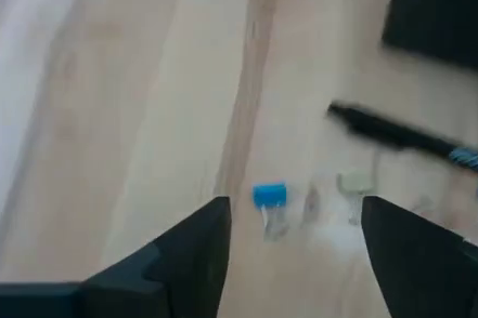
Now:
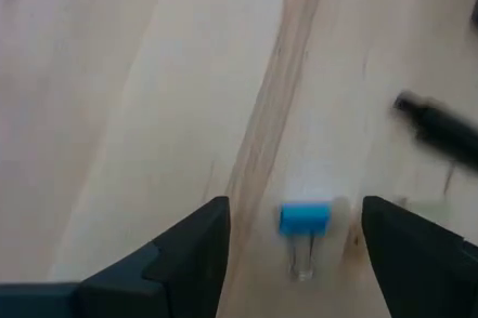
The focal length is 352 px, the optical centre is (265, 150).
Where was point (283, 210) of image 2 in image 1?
[255, 189]
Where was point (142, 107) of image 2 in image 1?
[155, 133]
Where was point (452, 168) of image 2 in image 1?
[377, 149]
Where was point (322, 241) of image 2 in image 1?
[286, 210]
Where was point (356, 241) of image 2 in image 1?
[310, 207]
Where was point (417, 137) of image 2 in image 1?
[348, 131]
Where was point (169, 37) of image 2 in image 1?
[168, 85]
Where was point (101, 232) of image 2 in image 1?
[135, 217]
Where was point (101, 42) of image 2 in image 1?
[124, 94]
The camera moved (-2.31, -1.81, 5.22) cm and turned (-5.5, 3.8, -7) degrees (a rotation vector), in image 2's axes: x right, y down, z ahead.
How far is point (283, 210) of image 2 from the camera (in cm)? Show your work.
In image 1: (255, 189)
Lens distortion: small
Corrected for the turn = (255, 189) rotated by (5.5, -3.8, 7) degrees = (229, 152)
Parallax in y = 152 - 210 = -58 px
Pixels from centre = 152 - 150 = 2 px
Depth = (focal length * move down - pixels from centre * move ahead) / parallax = (352 * (-1.81) - 2 * 5.22) / (-58) = (-637.12 - 10.44) / (-58) = -647.56 / (-58) = 11.2 cm
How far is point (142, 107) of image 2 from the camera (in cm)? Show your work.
In image 1: (155, 133)
Lens distortion: small
Corrected for the turn = (155, 133) rotated by (5.5, -3.8, 7) degrees = (133, 83)
Parallax in y = 83 - 107 = -24 px
Pixels from centre = 83 - 150 = -67 px
Depth = (focal length * move down - pixels from centre * move ahead) / parallax = (352 * (-1.81) - (-67) * 5.22) / (-24) = (-637.12 - (-349.74)) / (-24) = -287.38 / (-24) = 12.0 cm
